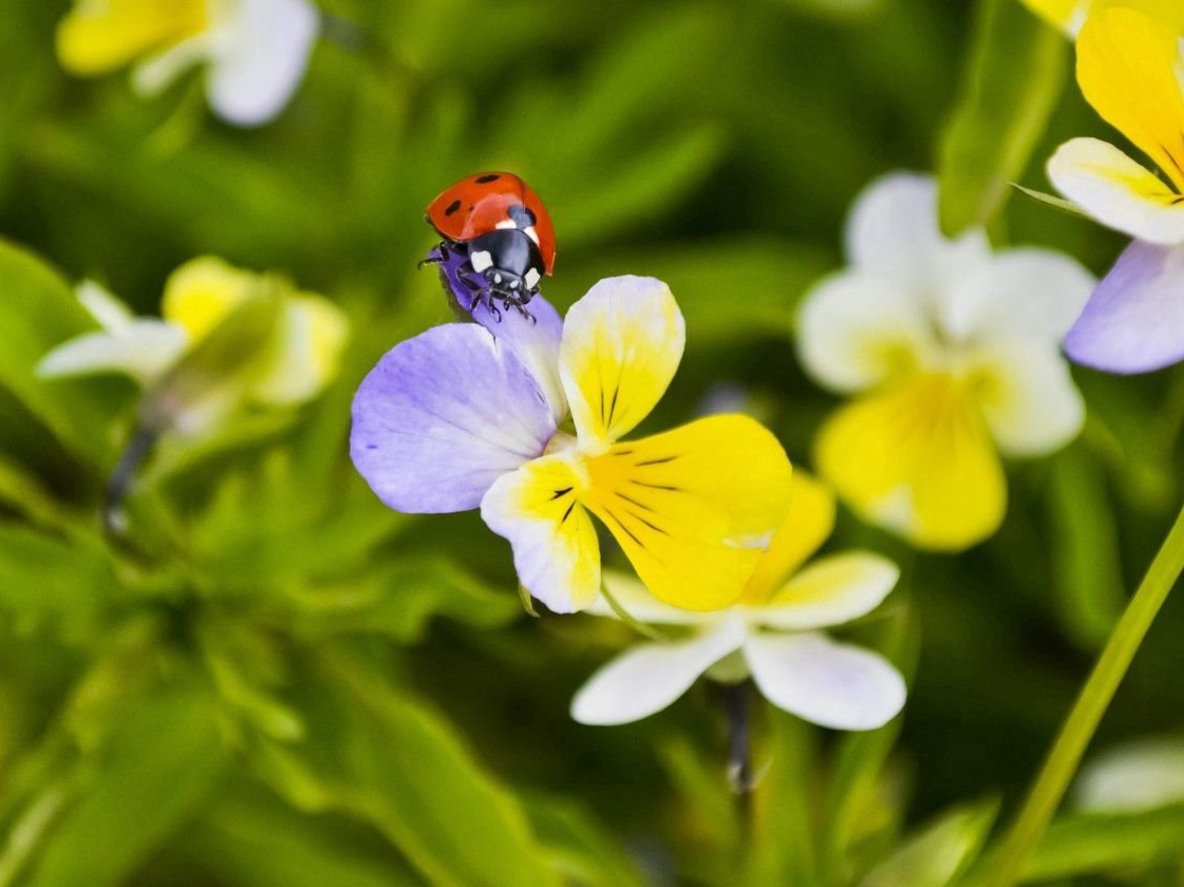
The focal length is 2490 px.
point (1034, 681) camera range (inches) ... 6.8
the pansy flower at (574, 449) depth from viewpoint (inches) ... 4.1
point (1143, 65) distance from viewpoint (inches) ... 4.1
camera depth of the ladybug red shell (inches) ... 4.0
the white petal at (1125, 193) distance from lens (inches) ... 4.0
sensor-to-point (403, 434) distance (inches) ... 3.9
